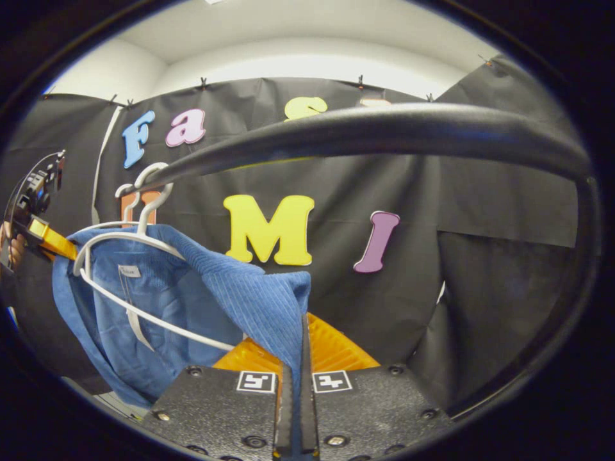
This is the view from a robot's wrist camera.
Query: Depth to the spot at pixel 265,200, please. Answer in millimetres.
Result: roughly 757 mm
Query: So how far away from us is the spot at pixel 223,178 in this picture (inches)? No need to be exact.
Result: roughly 29 in
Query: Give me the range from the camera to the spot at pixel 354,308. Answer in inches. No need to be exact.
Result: roughly 31 in
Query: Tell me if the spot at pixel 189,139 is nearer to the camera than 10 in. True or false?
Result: false
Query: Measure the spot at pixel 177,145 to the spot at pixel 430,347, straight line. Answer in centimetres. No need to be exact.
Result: roughly 153 cm
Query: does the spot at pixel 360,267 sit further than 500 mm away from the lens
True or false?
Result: true
